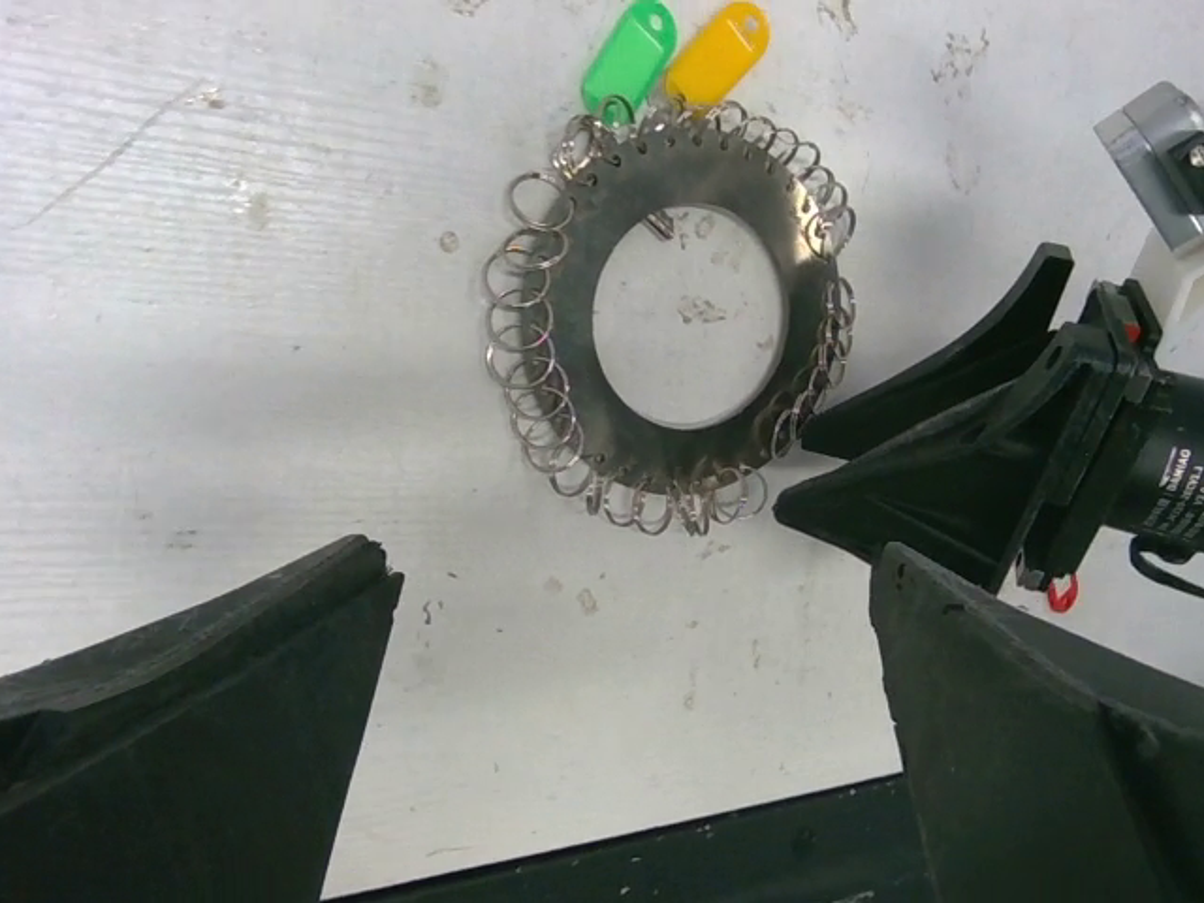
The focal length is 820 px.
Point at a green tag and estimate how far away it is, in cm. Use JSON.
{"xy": [627, 66], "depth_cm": 28.3}
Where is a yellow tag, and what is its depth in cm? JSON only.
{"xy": [727, 46], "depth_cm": 29.1}
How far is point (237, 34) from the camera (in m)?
0.235
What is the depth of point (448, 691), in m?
0.304
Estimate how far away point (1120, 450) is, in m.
0.242
